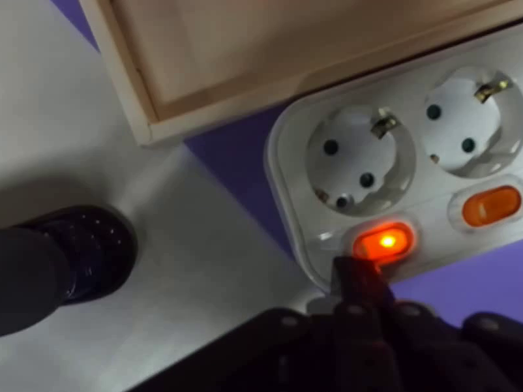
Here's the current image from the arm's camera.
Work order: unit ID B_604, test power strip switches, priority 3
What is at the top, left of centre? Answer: A shallow wooden tray
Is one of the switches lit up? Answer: Yes, one is glowing
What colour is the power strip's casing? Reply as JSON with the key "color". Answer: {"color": "white"}
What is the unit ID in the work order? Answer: The unit ID is B_604.
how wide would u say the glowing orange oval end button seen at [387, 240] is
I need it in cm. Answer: It's about 1.3 cm across.
